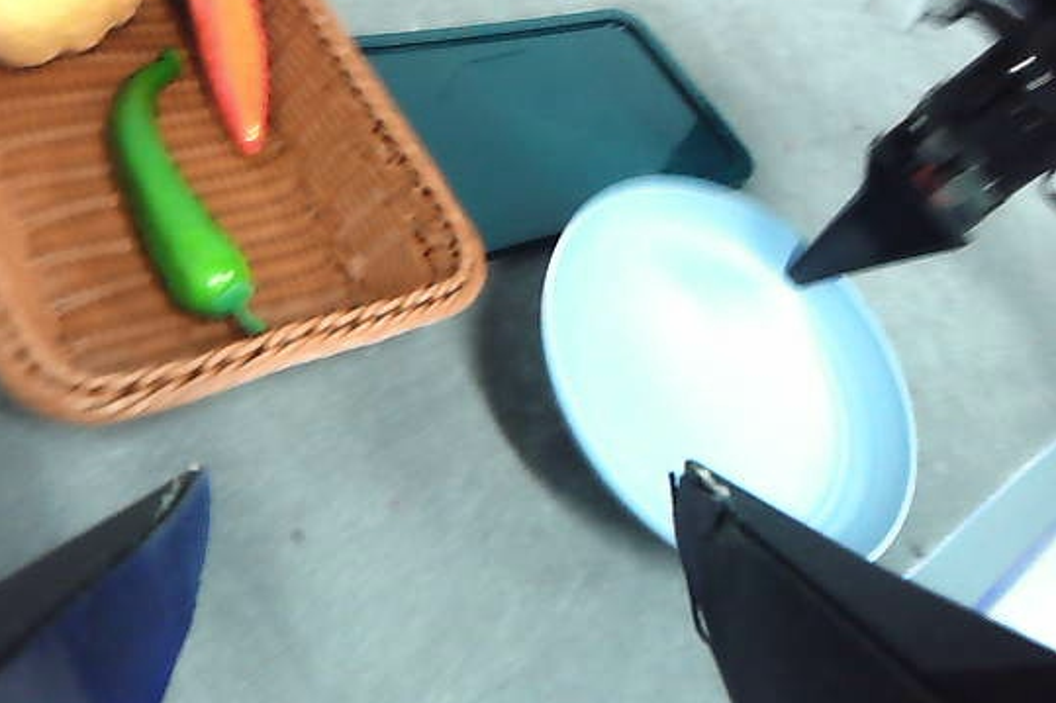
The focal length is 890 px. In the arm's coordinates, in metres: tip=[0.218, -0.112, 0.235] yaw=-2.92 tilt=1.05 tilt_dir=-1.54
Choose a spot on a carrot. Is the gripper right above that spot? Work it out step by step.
Carrot: at (220, 4)
Spot straight below the gripper: below the picture
Offset right in the picture ~ -0.063 m
Offset up in the picture ~ 0.330 m
Picture right, in the arm's axes = (cos(yaw), sin(yaw)) = (cos(-2.92), sin(-2.92)) = (-0.976, -0.220)
Picture up, in the arm's axes = (-sin(yaw), cos(yaw)) = (0.220, -0.976)
Move = offset right * picture right + offset up * picture up = -0.063 * (-0.976, -0.220) + 0.330 * (0.220, -0.976) = (0.134, -0.308) m
Goal = tip + move = (0.218, -0.112) + (0.134, -0.308) = (0.352, -0.420) m
Distance to move = sqrt(0.134**2 + (-0.308)**2) = 0.336 m
Lined up (within 0.02 m)? 0.336 >= 0.02, so no
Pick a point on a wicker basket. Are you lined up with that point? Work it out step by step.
Wicker basket: at (390, 159)
Spot straight below the gripper: below the picture
Offset right in the picture ~ 0.025 m
Offset up in the picture ~ 0.253 m
Picture right, in the arm's axes = (cos(yaw), sin(yaw)) = (cos(-2.92), sin(-2.92)) = (-0.976, -0.220)
Picture up, in the arm's axes = (-sin(yaw), cos(yaw)) = (0.220, -0.976)
Move = offset right * picture right + offset up * picture up = 0.025 * (-0.976, -0.220) + 0.253 * (0.220, -0.976) = (0.031, -0.252) m
Goal = tip + move = (0.218, -0.112) + (0.031, -0.252) = (0.249, -0.364) m
Distance to move = sqrt(0.031**2 + (-0.252)**2) = 0.254 m
Lined up (within 0.02 m)? 0.254 >= 0.02, so no
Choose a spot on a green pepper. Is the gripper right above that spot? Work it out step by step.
Green pepper: at (173, 212)
Spot straight below the gripper: below the picture
Offset right in the picture ~ -0.062 m
Offset up in the picture ~ 0.206 m
Picture right, in the arm's axes = (cos(yaw), sin(yaw)) = (cos(-2.92), sin(-2.92)) = (-0.976, -0.220)
Picture up, in the arm's axes = (-sin(yaw), cos(yaw)) = (0.220, -0.976)
Move = offset right * picture right + offset up * picture up = -0.062 * (-0.976, -0.220) + 0.206 * (0.220, -0.976) = (0.106, -0.187) m
Goal = tip + move = (0.218, -0.112) + (0.106, -0.187) = (0.324, -0.299) m
Distance to move = sqrt(0.106**2 + (-0.187)**2) = 0.215 m
Lined up (within 0.02 m)? 0.215 >= 0.02, so no
